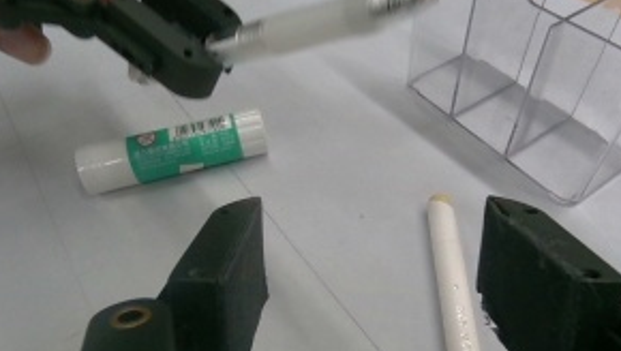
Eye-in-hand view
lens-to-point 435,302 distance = 7.8 in
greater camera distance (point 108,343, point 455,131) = point 455,131
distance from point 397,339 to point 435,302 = 1.0 in
